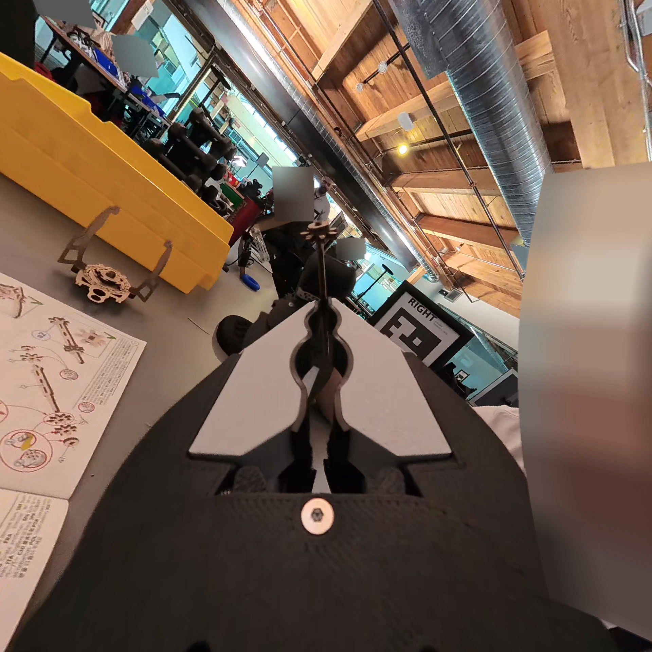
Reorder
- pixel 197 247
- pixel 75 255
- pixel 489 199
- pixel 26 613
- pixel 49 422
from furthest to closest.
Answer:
pixel 489 199 → pixel 197 247 → pixel 75 255 → pixel 49 422 → pixel 26 613

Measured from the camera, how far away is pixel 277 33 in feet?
14.929

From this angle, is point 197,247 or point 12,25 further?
point 12,25

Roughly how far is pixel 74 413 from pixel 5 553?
3.31 inches

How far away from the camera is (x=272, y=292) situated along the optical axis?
3.290ft

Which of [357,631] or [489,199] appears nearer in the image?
[357,631]

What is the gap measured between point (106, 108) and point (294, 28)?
332.9 centimetres

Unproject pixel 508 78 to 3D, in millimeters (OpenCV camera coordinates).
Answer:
(1306, -1776, 1961)

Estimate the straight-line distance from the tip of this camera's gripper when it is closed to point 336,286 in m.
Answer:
0.078

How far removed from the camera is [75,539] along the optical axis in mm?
131

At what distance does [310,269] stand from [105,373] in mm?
177

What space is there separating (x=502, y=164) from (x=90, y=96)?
16.030 feet

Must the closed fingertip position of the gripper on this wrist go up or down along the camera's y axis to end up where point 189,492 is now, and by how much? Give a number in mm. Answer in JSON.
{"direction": "down", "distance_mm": 49}

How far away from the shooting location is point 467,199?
4.704 m

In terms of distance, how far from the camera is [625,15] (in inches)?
62.27

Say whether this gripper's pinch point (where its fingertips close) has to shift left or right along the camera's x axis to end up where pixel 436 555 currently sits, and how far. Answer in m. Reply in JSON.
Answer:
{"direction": "right", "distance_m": 0.019}

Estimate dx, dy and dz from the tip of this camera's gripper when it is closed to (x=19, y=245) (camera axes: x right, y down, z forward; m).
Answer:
(-0.275, -0.058, 0.094)

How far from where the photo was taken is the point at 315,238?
0.127 meters

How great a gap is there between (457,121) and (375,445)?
15.465 ft

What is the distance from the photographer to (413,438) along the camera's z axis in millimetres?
68

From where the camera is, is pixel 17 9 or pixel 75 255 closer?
pixel 75 255

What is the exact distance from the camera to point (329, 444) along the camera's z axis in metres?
0.384

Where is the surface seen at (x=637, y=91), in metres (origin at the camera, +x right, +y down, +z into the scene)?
(2.069, -1.561, 1.819)

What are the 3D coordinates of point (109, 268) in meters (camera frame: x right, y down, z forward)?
(-0.226, -0.060, 0.285)

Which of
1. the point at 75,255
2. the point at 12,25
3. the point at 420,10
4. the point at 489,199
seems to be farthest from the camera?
the point at 489,199

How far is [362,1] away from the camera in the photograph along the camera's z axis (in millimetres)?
2879

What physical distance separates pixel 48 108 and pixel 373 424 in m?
0.448
